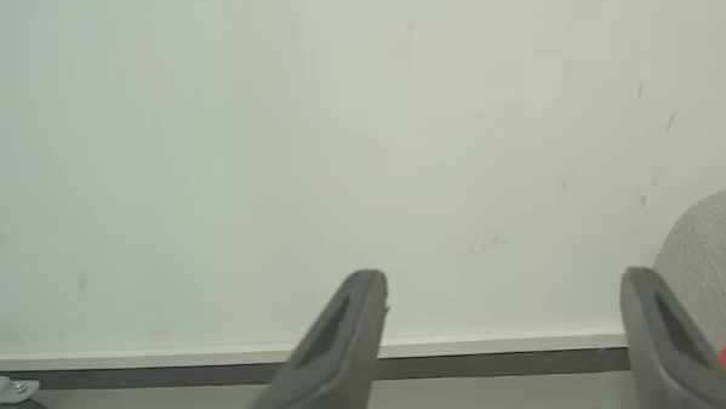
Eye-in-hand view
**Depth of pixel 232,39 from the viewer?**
~0.710 metres

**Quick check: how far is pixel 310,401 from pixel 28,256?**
~0.951 metres

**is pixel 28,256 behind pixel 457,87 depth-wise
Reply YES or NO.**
YES

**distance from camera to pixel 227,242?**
~0.821 metres

